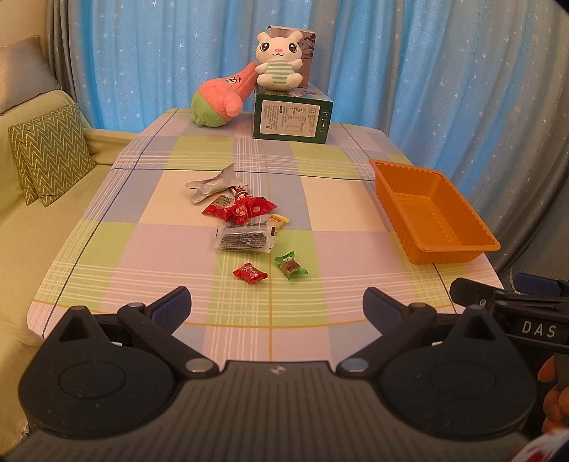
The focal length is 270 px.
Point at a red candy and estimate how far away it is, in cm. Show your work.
Location: (249, 273)
Opposite edges: (238, 267), (261, 281)
Size in pixels = √((261 - 238)² + (281 - 267)²) = 27 px
Actual size ≈ 3.7 cm
Distance from the camera = focal length · actual size / size in pixels = 270 · 3.7 / 27 = 37.0 cm
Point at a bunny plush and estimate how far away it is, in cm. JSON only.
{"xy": [279, 60], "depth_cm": 59.7}
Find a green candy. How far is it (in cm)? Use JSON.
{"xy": [290, 266], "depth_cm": 36.3}
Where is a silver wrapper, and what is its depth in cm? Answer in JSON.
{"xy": [213, 183], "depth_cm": 48.0}
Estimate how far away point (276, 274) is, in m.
0.37
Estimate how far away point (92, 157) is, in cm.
112.5
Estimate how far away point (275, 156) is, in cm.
62.3
